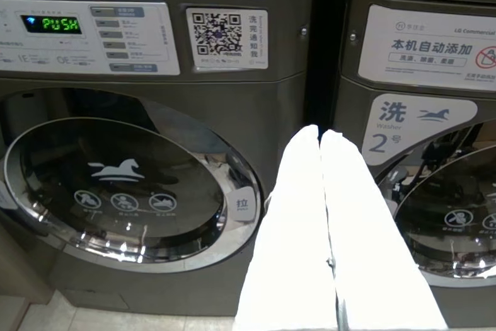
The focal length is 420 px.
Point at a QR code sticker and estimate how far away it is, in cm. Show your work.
Position in the image: (218, 26)
Edge pixels: (193, 34), (242, 34)
Size in pixels = 242 − 193 = 49 px
True size ≈ 6.2 cm
Depth = focal length × true size ÷ size in pixels = 420 × 6.2 ÷ 49 = 53.1 cm
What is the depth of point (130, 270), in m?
0.994
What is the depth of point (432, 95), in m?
0.577
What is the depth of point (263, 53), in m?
0.550
